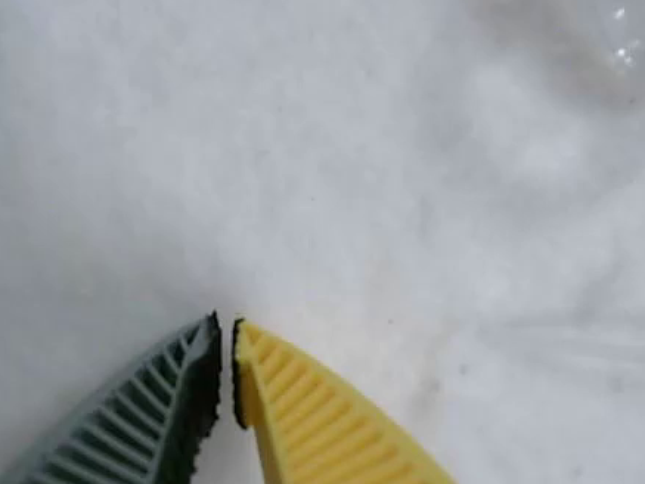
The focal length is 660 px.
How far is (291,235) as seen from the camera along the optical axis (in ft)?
0.481

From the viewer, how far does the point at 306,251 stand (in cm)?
14.7

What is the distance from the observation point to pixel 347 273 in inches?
5.85

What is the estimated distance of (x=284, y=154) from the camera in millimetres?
147

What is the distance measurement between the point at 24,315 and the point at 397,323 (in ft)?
0.266

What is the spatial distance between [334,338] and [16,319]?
2.69 inches

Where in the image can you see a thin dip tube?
(625, 341)

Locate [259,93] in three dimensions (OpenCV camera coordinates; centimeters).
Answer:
(-1.4, -3.3, 14.6)

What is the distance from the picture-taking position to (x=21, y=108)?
13.7 cm

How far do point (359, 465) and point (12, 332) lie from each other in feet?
0.275

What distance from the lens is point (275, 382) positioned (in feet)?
0.362

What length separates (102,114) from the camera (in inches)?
5.51

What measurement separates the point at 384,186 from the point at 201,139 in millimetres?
42

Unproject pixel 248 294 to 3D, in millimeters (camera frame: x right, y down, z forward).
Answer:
(-16, 12, 145)

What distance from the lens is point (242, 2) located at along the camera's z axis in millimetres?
144
